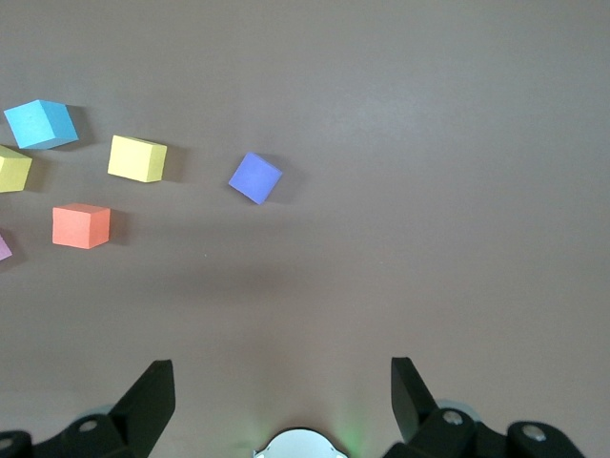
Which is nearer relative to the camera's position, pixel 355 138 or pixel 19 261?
pixel 355 138

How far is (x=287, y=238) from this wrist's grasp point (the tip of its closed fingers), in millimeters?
489

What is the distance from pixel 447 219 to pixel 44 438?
89.5 centimetres

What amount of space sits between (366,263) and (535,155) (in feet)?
1.102

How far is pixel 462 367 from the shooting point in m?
0.691

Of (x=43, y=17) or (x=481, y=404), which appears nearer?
(x=43, y=17)

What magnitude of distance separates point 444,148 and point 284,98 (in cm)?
27.8

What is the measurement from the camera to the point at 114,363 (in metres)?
0.703

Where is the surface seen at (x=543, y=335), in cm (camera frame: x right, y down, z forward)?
(43.6, 19.3, 67.4)

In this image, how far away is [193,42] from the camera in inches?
23.28

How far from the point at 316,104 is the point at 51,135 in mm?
418

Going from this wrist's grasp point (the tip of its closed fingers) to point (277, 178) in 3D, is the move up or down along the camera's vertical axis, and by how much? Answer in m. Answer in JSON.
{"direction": "up", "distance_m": 0.140}

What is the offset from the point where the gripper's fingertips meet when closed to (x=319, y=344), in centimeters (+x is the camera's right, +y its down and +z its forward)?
(3.4, 15.4, 52.5)

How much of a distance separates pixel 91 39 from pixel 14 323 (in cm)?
53.6

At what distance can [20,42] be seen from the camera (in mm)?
597

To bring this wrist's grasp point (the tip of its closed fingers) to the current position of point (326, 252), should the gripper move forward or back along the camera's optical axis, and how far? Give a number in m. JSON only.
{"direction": "forward", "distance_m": 0.490}

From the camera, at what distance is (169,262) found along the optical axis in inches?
26.10

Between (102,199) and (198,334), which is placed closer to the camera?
(102,199)

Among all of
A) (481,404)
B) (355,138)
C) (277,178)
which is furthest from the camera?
(481,404)

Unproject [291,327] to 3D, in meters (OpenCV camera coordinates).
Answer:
(-0.030, 0.180, 0.683)

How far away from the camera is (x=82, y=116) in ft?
2.025

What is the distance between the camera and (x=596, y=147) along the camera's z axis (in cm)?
60.8

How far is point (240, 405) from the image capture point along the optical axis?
0.717m

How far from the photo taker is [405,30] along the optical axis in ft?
1.904

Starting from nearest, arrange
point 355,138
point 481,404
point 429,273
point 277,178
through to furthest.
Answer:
point 277,178, point 355,138, point 429,273, point 481,404

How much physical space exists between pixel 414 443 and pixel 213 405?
0.719m

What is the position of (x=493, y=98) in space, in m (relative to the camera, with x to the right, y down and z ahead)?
(0.303, -0.215, 0.597)
